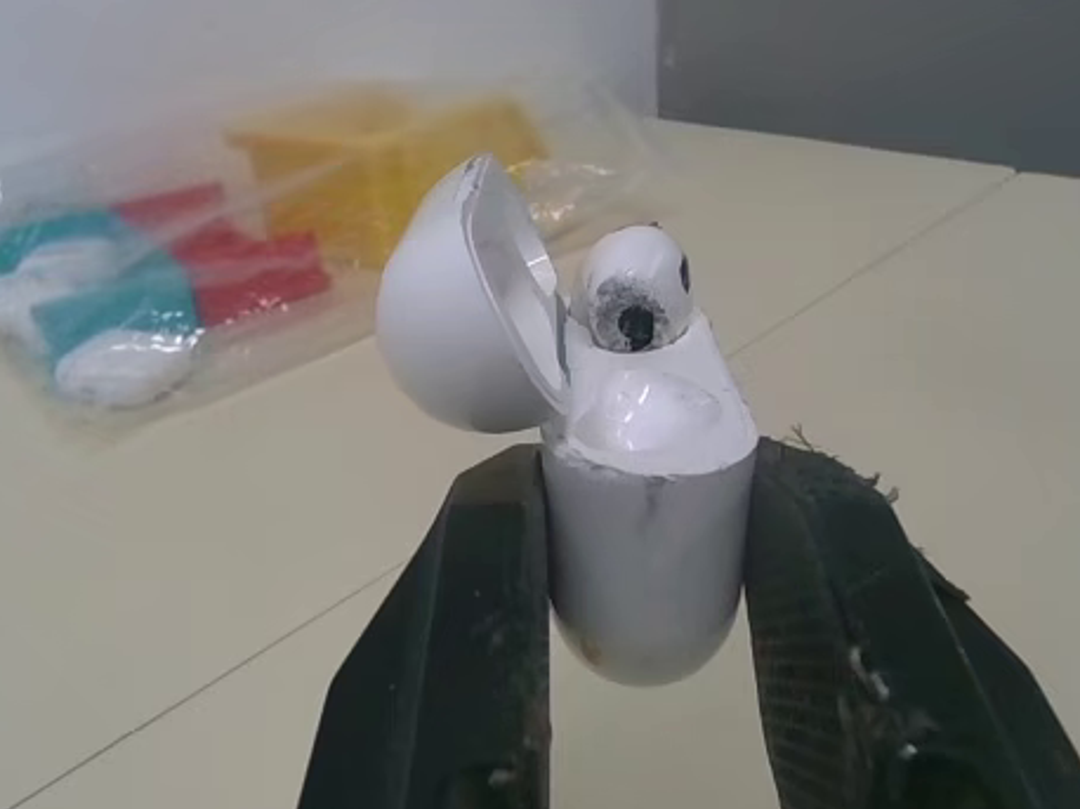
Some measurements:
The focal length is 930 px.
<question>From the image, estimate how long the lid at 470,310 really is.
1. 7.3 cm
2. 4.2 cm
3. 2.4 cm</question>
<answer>3. 2.4 cm</answer>
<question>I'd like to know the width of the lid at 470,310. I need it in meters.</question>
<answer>0.016 m.</answer>
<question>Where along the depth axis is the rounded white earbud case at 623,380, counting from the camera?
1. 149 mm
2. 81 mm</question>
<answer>2. 81 mm</answer>
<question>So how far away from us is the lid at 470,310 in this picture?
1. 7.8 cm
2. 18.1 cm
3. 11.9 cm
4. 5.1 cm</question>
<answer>1. 7.8 cm</answer>
